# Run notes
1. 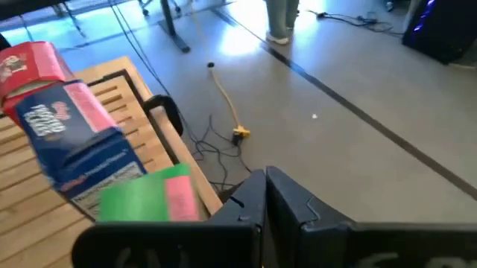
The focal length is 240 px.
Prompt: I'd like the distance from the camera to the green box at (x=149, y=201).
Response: ~0.11 m

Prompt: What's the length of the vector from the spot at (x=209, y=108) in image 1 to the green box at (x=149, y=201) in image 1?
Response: ~1.73 m

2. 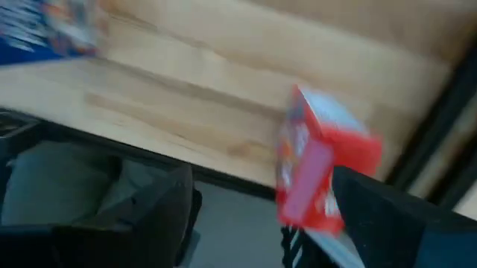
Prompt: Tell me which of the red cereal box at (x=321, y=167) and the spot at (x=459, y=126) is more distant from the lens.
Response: the spot at (x=459, y=126)

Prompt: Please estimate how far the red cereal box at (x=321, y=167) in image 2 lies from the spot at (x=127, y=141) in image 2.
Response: ~0.24 m

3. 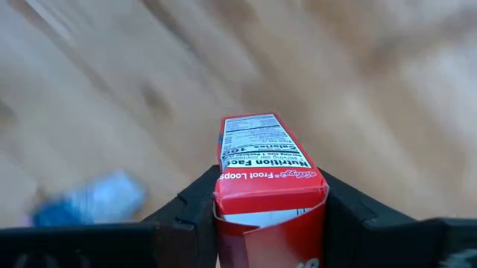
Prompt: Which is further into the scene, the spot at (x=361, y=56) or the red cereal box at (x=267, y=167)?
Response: the spot at (x=361, y=56)

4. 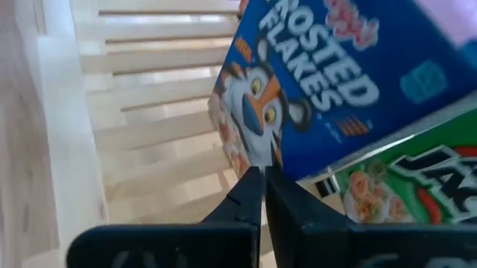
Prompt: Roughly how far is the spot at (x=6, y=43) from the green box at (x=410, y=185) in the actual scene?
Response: ~0.45 m

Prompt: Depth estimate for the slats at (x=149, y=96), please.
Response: ~0.15 m

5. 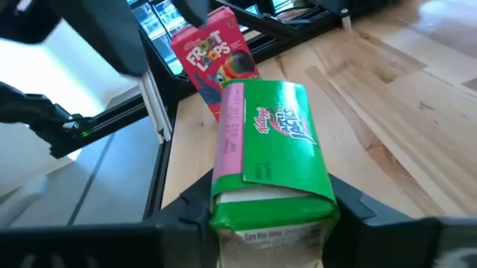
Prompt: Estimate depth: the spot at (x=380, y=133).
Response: ~0.21 m

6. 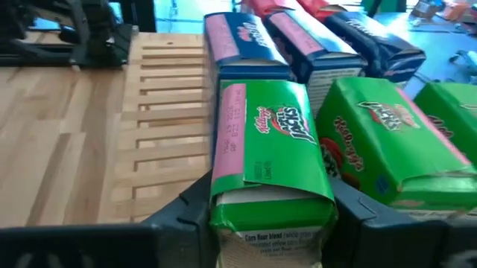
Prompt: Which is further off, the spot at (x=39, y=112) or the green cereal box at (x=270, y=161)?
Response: the spot at (x=39, y=112)

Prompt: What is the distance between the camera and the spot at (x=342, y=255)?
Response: ~0.07 m

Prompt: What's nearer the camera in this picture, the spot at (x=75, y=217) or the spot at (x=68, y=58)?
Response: the spot at (x=75, y=217)

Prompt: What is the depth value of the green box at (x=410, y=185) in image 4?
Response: ~0.12 m

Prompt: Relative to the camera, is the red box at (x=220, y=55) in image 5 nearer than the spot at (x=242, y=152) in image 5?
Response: nope

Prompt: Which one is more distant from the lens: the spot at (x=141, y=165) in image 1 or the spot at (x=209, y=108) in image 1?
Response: the spot at (x=209, y=108) in image 1

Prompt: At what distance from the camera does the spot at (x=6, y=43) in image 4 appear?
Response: ~0.30 m

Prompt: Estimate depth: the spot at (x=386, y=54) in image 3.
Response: ~0.28 m

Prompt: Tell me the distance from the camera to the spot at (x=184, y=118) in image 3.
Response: ~0.27 m

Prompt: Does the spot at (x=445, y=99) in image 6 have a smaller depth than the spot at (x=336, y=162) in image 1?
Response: yep

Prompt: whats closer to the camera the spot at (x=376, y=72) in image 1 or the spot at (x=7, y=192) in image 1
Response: the spot at (x=7, y=192) in image 1

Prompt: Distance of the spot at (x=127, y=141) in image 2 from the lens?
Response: ~0.29 m

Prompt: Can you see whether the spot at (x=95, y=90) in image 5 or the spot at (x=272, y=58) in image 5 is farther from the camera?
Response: the spot at (x=95, y=90) in image 5

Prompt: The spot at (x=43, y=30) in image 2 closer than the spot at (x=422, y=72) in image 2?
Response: yep

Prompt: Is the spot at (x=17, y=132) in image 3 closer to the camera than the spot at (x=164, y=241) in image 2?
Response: nope

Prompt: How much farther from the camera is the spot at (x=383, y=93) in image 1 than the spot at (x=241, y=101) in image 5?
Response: 1.75 m

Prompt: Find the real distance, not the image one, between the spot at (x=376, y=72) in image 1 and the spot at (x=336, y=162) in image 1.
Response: ~1.07 m

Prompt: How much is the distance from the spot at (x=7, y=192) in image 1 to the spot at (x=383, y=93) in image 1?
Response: ~2.11 m

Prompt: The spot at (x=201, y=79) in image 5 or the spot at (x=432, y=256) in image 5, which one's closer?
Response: the spot at (x=432, y=256) in image 5

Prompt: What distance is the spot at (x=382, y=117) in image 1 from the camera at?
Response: ~1.69 m

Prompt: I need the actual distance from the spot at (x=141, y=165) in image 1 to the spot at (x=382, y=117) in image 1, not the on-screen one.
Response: ~1.87 m

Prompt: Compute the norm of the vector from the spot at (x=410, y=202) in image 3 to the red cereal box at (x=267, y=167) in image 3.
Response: ~0.28 m

